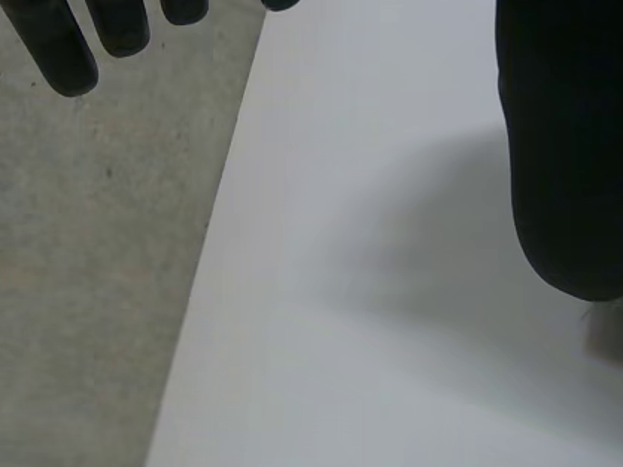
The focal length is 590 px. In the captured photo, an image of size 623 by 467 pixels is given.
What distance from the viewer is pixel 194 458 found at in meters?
0.43

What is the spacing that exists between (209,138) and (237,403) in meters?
0.26

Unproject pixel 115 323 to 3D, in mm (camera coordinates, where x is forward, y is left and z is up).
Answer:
(510, 172, -78)

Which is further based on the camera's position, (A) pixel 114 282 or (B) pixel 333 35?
(A) pixel 114 282

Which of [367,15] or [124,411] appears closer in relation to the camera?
[367,15]

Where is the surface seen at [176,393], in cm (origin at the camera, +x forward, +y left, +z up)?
(50.0, 11.5, -13.5)

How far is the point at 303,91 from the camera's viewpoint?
1.431 ft

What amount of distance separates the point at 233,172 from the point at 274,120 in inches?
3.08

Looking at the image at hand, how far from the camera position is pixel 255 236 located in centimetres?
44.0

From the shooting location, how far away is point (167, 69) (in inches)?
20.88

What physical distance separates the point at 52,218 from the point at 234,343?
0.648ft

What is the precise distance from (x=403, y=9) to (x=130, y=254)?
31.7 centimetres

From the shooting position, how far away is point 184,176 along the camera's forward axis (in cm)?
53.8

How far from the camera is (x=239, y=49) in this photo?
0.56 meters

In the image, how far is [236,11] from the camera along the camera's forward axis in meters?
0.56

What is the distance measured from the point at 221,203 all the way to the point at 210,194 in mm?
23

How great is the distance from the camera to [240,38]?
1.852ft

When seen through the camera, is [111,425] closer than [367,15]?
No

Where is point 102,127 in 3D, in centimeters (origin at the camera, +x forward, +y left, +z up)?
(50.2, 18.4, 9.3)

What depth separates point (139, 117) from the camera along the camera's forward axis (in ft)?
1.70

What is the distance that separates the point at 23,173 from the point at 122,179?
0.269 feet
